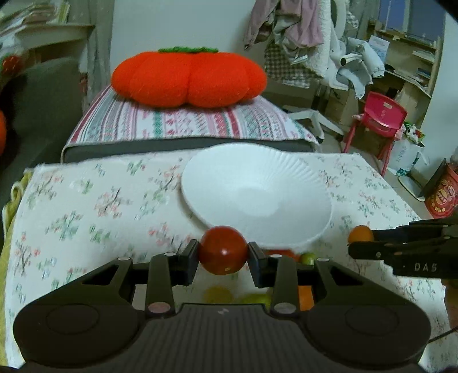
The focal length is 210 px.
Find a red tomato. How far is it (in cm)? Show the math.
Position in the image: (223, 250)
Edges: (222, 226), (222, 275)
Apparent size = 275 - 226 = 49 px
Physical size ~ 3.4 cm
Distance from the camera = focal length * physical size / apparent size = 210 * 3.4 / 49 = 14.6 cm
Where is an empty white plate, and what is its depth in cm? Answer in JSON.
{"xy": [300, 184], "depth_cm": 32.4}
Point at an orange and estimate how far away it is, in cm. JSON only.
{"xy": [360, 234], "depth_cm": 18.7}
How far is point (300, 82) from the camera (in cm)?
106.1
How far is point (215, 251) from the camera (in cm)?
13.6
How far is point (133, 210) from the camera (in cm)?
26.8
